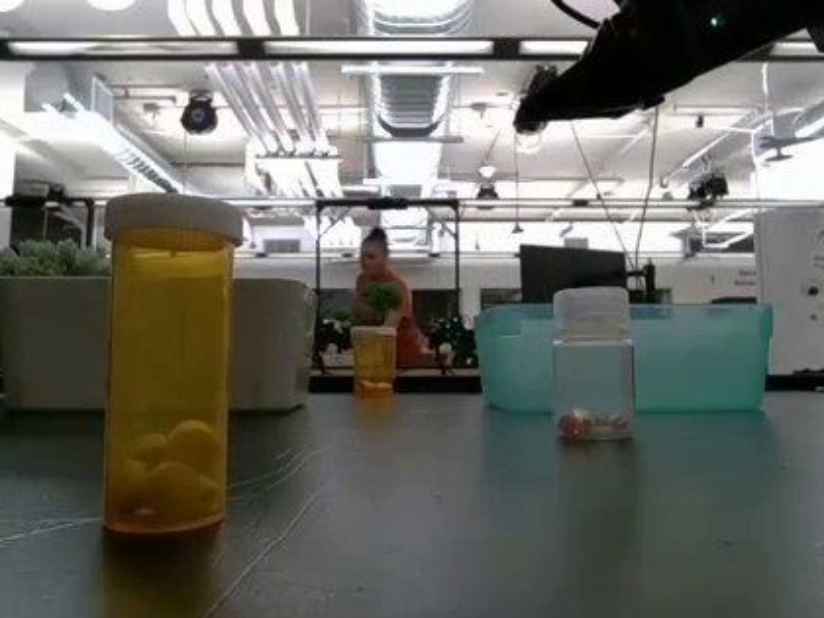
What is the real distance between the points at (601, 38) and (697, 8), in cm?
6.8
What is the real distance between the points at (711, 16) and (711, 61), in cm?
3.0
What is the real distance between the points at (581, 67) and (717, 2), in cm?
9.5
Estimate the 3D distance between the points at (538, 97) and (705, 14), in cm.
11.8
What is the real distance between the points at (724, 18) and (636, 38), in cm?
6.9
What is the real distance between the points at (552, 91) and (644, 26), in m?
0.083
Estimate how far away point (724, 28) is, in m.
0.425
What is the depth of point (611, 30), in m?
0.409
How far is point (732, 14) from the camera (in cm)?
42.2
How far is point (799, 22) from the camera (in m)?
0.430
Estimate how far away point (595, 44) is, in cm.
42.4
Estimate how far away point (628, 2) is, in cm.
38.3
